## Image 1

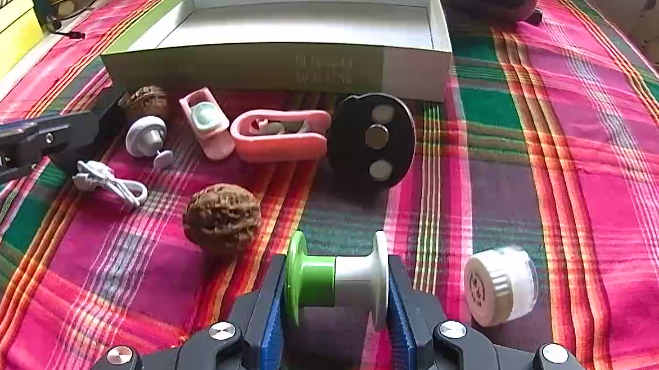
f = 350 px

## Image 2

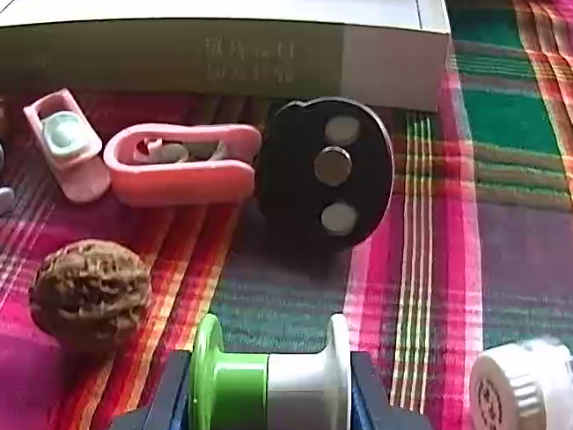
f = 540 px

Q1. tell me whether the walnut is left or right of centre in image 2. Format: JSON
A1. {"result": "left"}

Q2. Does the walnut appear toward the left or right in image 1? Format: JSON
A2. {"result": "left"}

